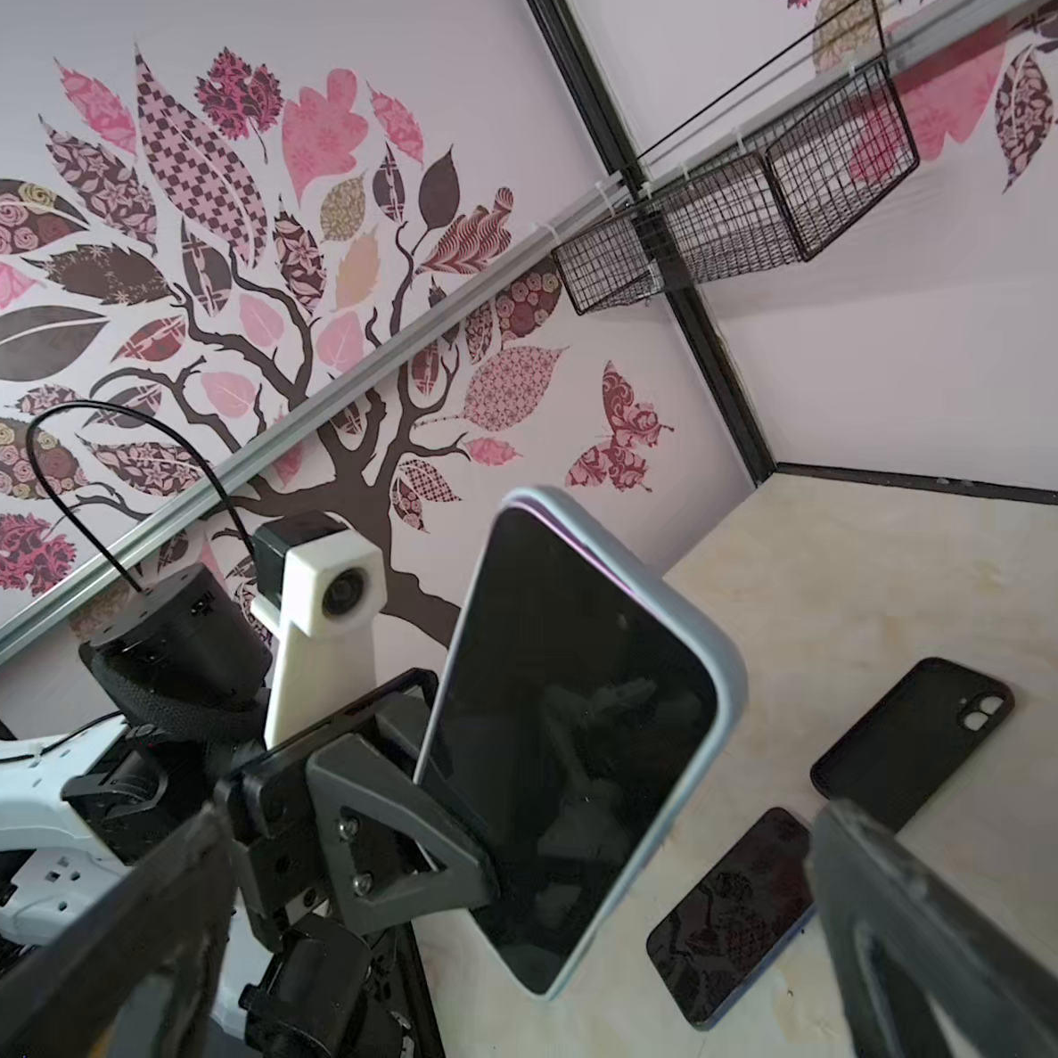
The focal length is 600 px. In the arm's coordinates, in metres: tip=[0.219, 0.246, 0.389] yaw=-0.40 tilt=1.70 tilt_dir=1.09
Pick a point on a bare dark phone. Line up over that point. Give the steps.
Bare dark phone: pixel (734, 914)
Going straight down, the gripper lands: below the image
Gap right in the image ~ -0.021 m
Gap up in the image ~ 0.248 m
Image right, in the arm's axes = (cos(yaw), sin(yaw)) = (cos(-0.40), sin(-0.40)) = (0.921, -0.389)
Image up, in the arm's axes = (-sin(yaw), cos(yaw)) = (0.389, 0.921)
Move = gap right * image right + gap up * image up = -0.021 * (0.921, -0.389) + 0.248 * (0.389, 0.921) = (0.077, 0.237) m
New position = tip + move = (0.219, 0.246) + (0.077, 0.237) = (0.296, 0.483) m
Distance to move = sqrt(0.077**2 + 0.237**2) = 0.249 m
Lined up to begin with (within 0.02 m)? 0.249 >= 0.02, so no
